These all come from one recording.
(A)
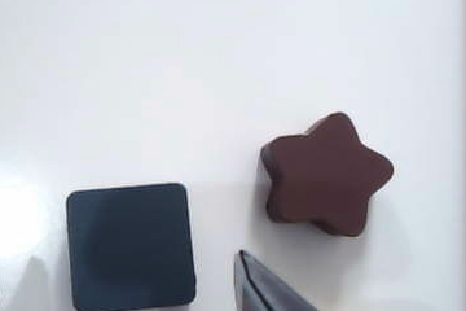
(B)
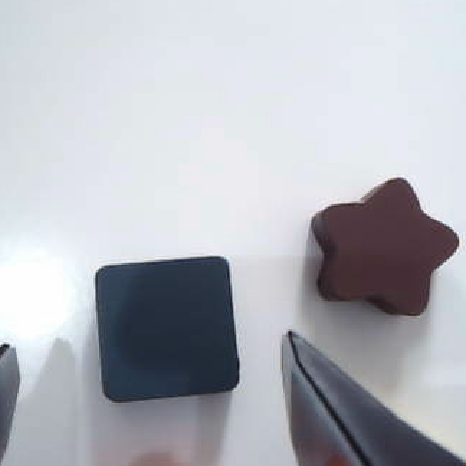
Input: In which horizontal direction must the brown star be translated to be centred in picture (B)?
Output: left
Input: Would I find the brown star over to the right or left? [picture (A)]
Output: right
